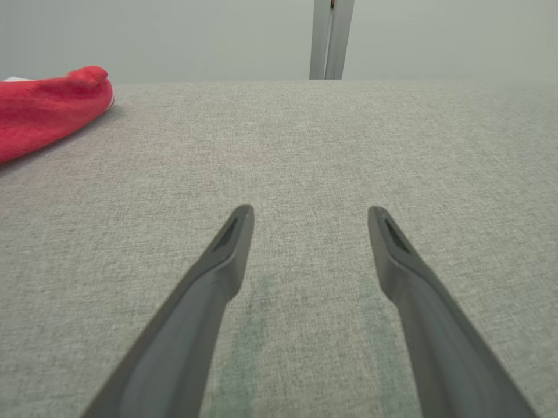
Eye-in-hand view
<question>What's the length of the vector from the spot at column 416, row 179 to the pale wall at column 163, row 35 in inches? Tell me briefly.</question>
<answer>About 21.5 inches, straight-line.</answer>
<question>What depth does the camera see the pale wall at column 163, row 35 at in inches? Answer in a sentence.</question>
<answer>It's roughly 20.6 inches from the lens.</answer>
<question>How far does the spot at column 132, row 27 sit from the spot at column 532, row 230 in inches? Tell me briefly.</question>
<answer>About 25.1 inches apart.</answer>
